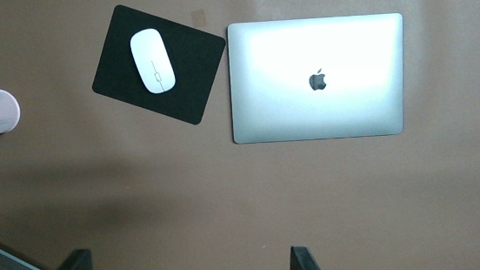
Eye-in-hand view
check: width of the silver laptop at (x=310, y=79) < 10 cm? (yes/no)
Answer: no
